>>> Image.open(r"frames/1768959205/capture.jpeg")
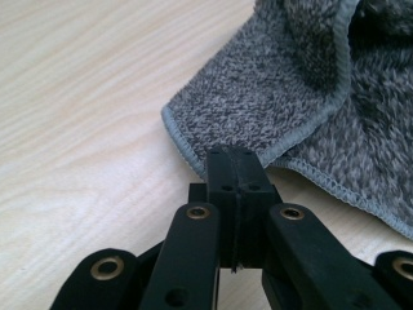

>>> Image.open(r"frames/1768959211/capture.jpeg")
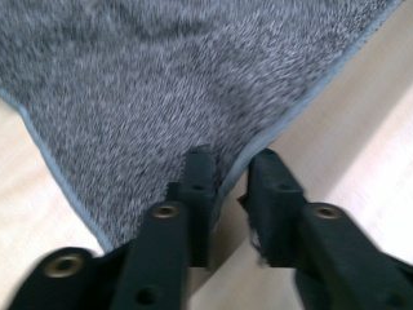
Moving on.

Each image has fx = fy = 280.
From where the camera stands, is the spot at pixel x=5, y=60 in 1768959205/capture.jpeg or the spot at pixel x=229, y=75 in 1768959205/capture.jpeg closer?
spot at pixel x=229, y=75 in 1768959205/capture.jpeg
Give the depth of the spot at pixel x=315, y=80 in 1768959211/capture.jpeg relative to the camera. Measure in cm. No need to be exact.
12
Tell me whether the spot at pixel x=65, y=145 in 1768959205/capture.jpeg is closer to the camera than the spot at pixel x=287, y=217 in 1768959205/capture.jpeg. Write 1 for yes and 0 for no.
0
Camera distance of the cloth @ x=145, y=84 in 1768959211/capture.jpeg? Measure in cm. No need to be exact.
16
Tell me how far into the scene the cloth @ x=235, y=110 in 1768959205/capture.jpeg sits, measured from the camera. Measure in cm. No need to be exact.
13
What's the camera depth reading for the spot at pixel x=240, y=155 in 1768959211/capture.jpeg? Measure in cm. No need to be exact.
10
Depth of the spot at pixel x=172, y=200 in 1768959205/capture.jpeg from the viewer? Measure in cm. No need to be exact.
13
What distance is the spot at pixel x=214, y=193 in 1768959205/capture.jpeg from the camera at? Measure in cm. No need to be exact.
8
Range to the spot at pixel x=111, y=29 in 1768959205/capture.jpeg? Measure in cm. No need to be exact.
20
